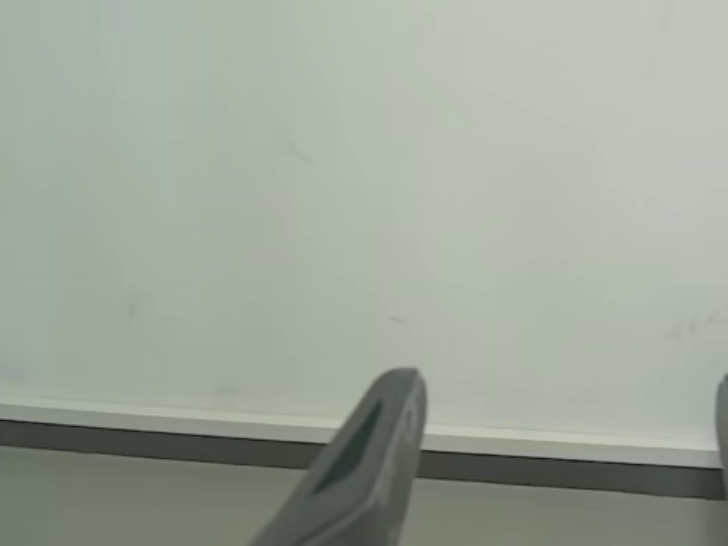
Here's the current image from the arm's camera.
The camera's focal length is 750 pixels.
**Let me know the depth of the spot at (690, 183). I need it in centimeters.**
Approximately 57.2 centimeters.

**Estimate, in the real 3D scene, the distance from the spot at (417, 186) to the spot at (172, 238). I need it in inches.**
Close to 9.9 inches.

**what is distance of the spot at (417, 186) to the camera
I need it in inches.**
Roughly 26.1 inches.

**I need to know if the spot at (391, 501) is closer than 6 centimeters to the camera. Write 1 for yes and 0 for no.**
0

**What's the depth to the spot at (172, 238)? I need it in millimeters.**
Around 780 millimeters.

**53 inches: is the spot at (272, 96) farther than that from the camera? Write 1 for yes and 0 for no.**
0

